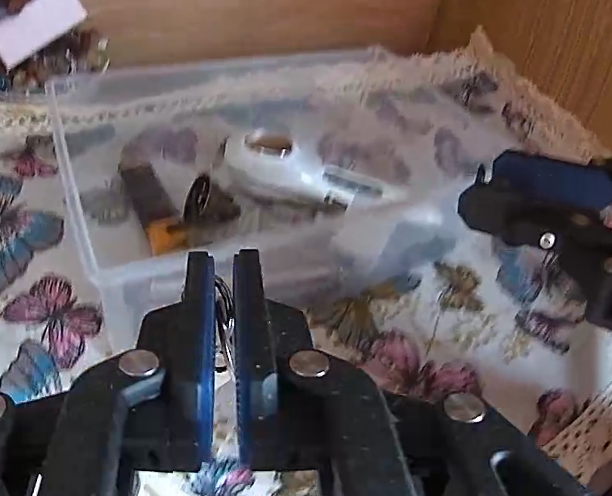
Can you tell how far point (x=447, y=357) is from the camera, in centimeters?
The distance from the camera to point (x=447, y=357) is 26.8 cm.
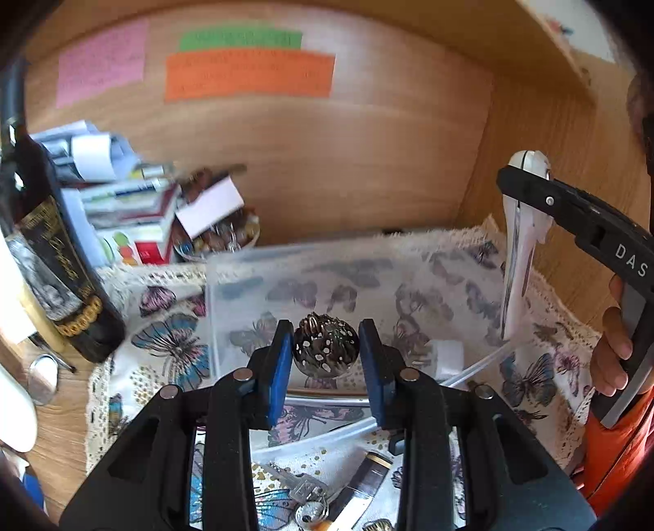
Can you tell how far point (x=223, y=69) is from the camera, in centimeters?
The distance from the camera to point (x=223, y=69) is 20.5 cm.
